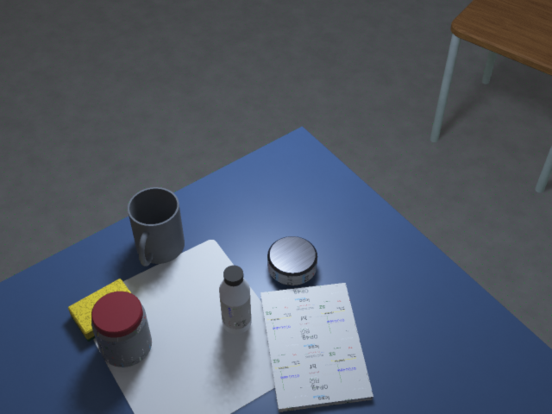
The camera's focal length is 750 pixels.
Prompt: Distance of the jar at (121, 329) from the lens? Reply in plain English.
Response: The camera is 1.10 m from the jar at (121, 329).

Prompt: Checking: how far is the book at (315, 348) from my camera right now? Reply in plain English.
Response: The depth is 1.18 m.

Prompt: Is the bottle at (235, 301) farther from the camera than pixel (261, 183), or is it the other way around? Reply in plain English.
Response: pixel (261, 183)

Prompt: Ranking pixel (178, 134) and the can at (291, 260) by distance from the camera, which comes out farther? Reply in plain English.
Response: The more distant is pixel (178, 134).

